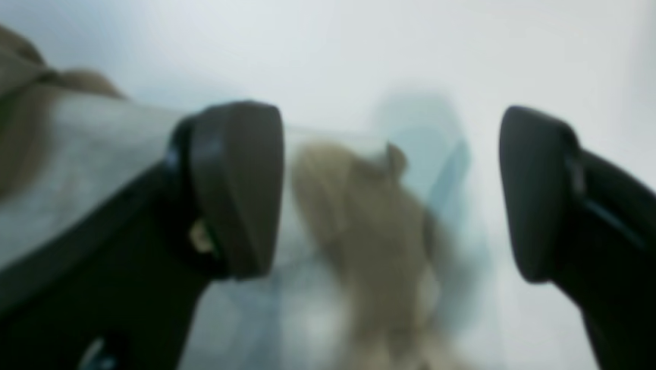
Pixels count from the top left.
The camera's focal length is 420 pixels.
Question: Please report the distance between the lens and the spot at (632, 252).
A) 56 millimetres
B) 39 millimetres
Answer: A

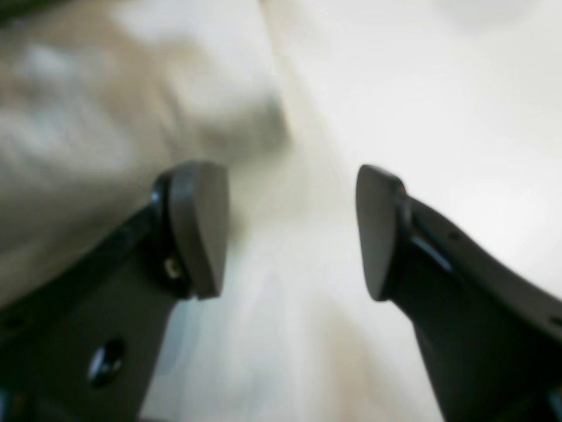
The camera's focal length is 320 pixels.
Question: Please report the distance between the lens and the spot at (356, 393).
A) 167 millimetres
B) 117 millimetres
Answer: A

